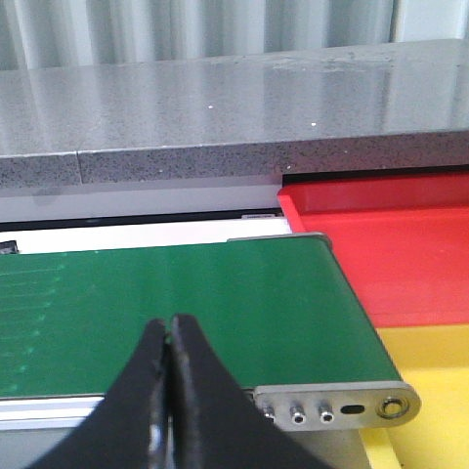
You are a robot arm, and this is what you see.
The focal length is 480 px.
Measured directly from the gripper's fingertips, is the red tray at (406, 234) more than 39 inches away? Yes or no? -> no
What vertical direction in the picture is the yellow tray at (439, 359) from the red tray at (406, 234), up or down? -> down
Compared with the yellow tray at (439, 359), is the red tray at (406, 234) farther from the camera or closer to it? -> farther
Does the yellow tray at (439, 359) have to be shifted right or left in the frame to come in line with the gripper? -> left
